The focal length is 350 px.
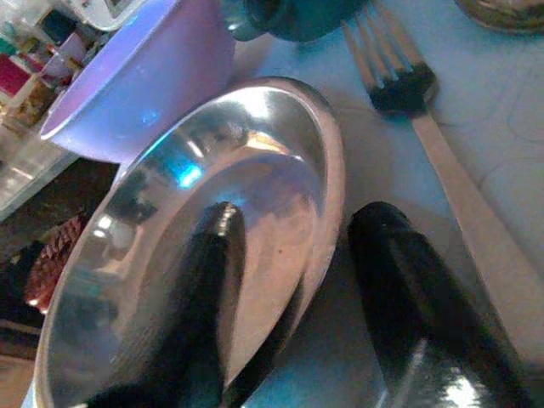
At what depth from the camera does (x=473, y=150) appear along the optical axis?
0.096m

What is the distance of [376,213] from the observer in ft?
0.292

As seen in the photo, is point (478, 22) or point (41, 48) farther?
point (41, 48)

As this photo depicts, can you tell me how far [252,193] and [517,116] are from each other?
10.3cm

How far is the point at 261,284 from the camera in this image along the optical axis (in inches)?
5.01

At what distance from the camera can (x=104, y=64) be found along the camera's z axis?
297 mm

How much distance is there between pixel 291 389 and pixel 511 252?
0.060m

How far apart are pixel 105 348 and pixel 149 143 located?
11.0 cm

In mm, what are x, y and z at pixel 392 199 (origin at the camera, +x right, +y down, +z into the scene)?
(39, 1, 111)

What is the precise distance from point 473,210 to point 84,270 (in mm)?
183

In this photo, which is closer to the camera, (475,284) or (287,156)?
(475,284)

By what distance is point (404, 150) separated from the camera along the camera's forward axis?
0.381 ft

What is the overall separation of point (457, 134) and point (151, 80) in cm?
14.3

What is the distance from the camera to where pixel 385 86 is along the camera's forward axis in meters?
0.122

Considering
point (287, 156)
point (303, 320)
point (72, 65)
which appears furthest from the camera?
point (72, 65)

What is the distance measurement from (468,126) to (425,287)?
6.0 centimetres

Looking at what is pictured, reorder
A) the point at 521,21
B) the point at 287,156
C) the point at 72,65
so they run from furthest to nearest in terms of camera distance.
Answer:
the point at 72,65
the point at 287,156
the point at 521,21

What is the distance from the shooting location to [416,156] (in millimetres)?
112

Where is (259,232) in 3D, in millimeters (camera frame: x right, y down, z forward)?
(-5, 15, 142)

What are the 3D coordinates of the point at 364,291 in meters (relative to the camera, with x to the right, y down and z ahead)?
(0.021, 0.022, 0.080)

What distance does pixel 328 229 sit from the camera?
8.5 cm

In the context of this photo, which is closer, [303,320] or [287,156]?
[303,320]

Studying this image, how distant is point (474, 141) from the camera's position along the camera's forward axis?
0.319 ft
